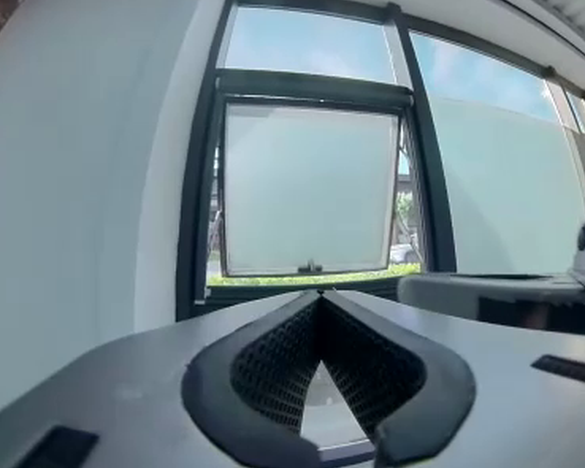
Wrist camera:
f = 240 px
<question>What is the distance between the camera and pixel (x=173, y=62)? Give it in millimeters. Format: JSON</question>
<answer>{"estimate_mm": 522}</answer>
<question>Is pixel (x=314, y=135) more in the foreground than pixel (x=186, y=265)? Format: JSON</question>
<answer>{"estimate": false}</answer>
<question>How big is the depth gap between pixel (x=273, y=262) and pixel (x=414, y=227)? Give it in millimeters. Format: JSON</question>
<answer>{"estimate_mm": 208}</answer>
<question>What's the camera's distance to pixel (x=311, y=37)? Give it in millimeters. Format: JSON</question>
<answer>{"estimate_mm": 956}</answer>
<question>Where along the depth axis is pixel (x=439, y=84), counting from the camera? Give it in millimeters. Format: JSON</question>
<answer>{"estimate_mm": 988}</answer>
